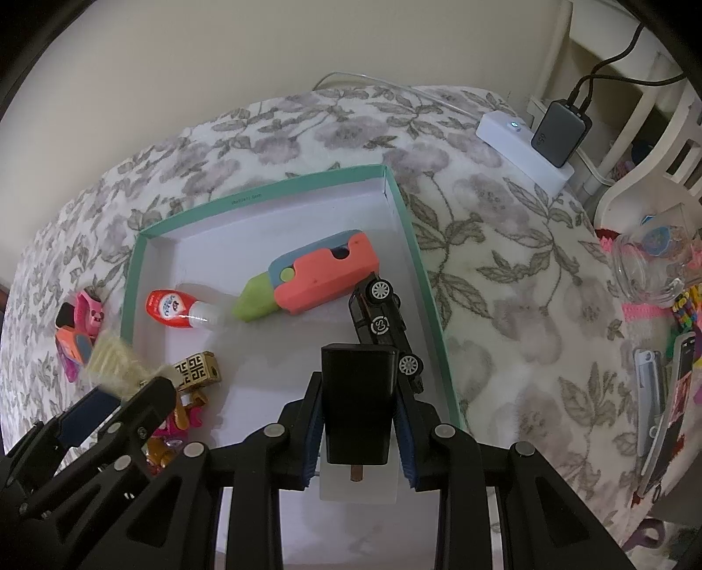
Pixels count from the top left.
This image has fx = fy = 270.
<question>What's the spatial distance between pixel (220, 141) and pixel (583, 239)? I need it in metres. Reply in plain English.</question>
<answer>The direct distance between pixel (220, 141) and pixel (583, 239) works out to 0.433 metres.</answer>
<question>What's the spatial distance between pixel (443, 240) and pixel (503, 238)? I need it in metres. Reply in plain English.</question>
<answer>The direct distance between pixel (443, 240) and pixel (503, 238) works out to 0.056 metres.</answer>
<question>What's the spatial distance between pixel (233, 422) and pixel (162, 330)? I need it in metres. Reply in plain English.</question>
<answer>The direct distance between pixel (233, 422) and pixel (162, 330) works out to 0.101 metres.</answer>
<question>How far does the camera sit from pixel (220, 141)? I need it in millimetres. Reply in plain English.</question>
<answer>The camera is separated from pixel (220, 141) by 260 millimetres.</answer>
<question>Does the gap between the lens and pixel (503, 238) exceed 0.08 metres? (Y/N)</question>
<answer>Y</answer>
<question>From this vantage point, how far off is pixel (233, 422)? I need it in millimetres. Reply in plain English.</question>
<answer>The estimated depth of pixel (233, 422) from the camera is 160 millimetres.</answer>
